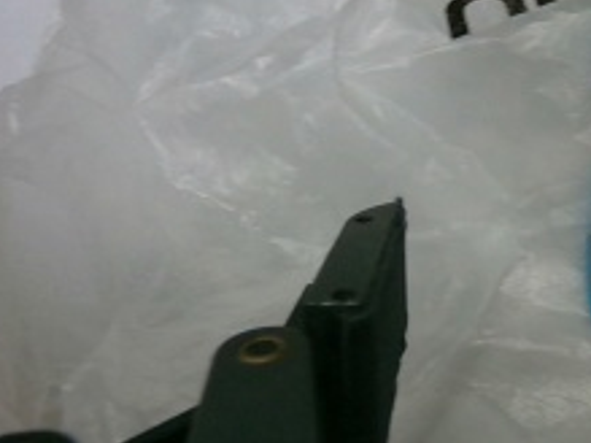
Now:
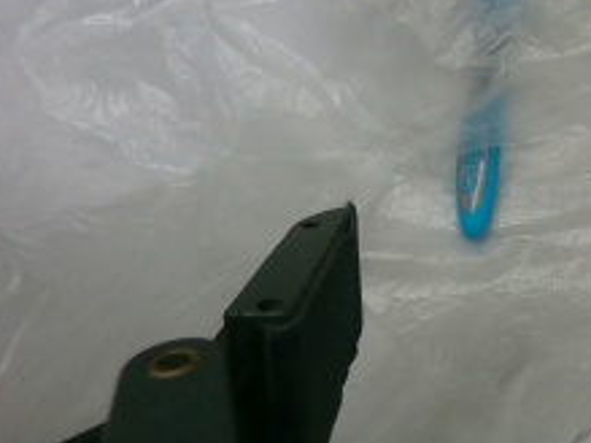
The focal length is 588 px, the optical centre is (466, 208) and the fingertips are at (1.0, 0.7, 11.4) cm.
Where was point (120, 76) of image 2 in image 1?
[243, 145]
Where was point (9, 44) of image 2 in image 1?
[131, 105]
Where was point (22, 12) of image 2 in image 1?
[143, 67]
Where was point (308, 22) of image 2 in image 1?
[439, 89]
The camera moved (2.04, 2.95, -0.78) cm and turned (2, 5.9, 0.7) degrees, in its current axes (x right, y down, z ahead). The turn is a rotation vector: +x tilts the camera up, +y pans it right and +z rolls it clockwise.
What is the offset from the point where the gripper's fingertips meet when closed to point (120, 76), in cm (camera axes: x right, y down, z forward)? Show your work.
Same point in image 1: (243, 145)
Lens distortion: small
Corrected for the turn = (243, 145) rotated by (-2, -5.9, -0.7) degrees = (171, 167)
Disparity in y = 167 - 76 = 91 px
Pixels from centre = 167 - 208 = -41 px
Depth = (focal length · move down - pixels from centre · move ahead) / disparity = (588 · 2.95 - (-41) · (-0.78)) / 91 = (1734.6 - 31.98) / 91 = 1702.62 / 91 = 18.7 cm
Right of the camera = (x - centre x) · depth / focal length = (120 - 466) · 18.7 / 588 = -11.0 cm
Down from the camera = (y - centre y) · depth / focal length = (76 - 208) · 18.7 / 588 = -4.2 cm
Offset = (right, down, depth) - fingertips = (-11.0, -4.2, 18.7) - (1.0, 0.7, 11.4) = (-12.0, -4.9, 7.3) cm
Would closing now pinch that exact spot? no
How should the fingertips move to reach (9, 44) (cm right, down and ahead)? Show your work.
Same point in image 1: (131, 105)
Lens distortion: small
Corrected for the turn = (131, 105) rotated by (-2, -5.9, -0.7) degrees = (46, 125)
Disparity in y = 125 - 44 = 81 px
Pixels from centre = 125 - 208 = -83 px
Depth = (focal length · move down - pixels from centre · move ahead) / disparity = (588 · 2.95 - (-83) · (-0.78)) / 81 = (1734.6 - 64.74) / 81 = 1669.86 / 81 = 20.6 cm
Right of the camera ≈ -16.2 cm
Down from the camera ≈ -5.8 cm
Offset = (right, down, depth) - fingertips = (-16.2, -5.8, 20.6) - (1.0, 0.7, 11.4) = (-17.2, -6.5, 9.2) cm
Would closing now pinch that exact spot? no
